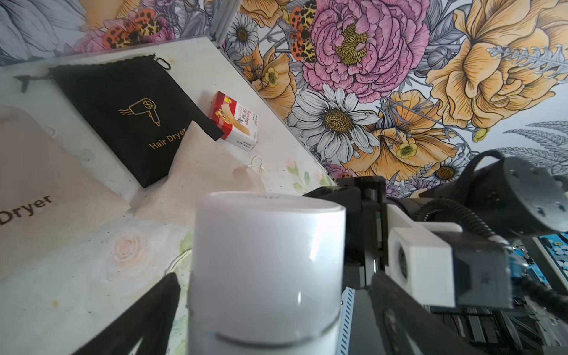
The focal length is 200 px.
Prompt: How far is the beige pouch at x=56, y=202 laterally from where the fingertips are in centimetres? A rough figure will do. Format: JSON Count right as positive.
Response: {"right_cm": -27}

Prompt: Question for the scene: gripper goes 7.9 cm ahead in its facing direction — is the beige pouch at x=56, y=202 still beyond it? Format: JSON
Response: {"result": true}

